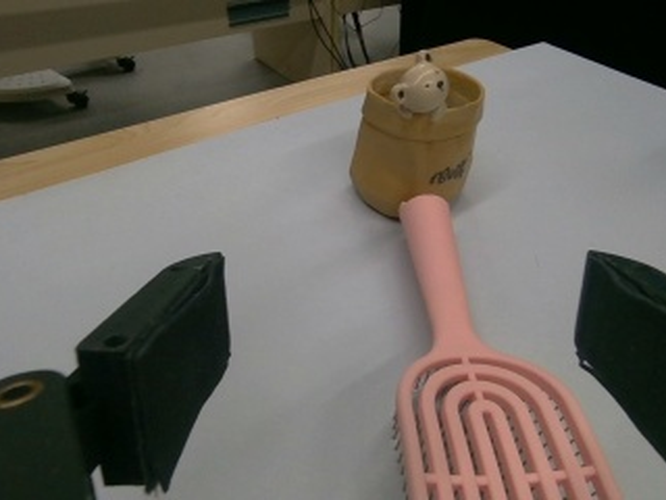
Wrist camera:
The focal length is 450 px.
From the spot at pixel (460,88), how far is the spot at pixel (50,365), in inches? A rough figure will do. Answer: 11
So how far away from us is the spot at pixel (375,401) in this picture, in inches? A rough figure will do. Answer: 8
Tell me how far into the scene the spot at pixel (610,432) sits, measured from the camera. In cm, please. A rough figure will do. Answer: 20
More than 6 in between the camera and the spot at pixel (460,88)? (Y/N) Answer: Y
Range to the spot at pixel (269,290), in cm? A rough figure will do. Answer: 26
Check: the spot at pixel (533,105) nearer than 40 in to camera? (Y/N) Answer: Y
